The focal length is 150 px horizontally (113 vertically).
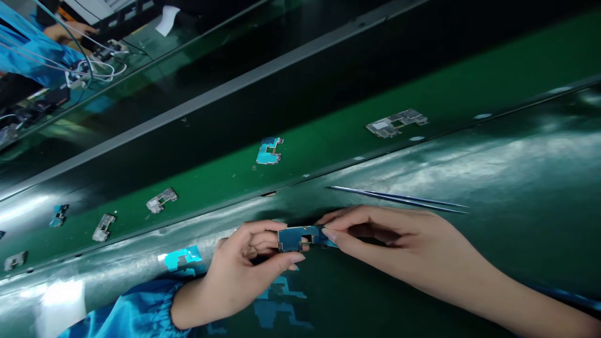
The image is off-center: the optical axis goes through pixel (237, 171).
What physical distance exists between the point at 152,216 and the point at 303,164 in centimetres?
30.9

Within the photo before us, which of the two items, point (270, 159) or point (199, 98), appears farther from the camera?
point (199, 98)

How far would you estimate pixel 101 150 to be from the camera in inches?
16.11

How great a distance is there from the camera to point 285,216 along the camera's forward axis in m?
0.217

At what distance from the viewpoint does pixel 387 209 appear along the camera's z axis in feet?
0.451

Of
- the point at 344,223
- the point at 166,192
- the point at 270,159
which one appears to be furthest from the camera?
the point at 166,192

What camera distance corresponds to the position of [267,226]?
0.167m

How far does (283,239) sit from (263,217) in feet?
0.186

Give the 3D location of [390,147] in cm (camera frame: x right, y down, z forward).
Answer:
(22.0, -4.6, 21.5)

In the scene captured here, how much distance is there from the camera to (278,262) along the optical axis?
0.163m

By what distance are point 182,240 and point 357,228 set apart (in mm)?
251

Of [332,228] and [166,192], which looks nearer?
[332,228]

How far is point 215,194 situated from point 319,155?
0.638 ft

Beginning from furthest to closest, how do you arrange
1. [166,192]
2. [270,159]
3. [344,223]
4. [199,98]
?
1. [199,98]
2. [166,192]
3. [270,159]
4. [344,223]

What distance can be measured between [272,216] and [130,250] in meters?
0.273

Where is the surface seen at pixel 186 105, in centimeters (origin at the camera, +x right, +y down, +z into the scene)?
(-12.5, -21.2, 35.9)

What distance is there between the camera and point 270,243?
18.7cm

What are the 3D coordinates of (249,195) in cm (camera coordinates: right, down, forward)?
(1.8, 5.3, 24.7)

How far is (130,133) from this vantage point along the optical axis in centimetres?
38.9

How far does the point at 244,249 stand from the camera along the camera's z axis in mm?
159

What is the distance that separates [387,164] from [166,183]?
37.4 centimetres

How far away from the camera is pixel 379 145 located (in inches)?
8.65

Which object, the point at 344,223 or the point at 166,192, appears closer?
the point at 344,223
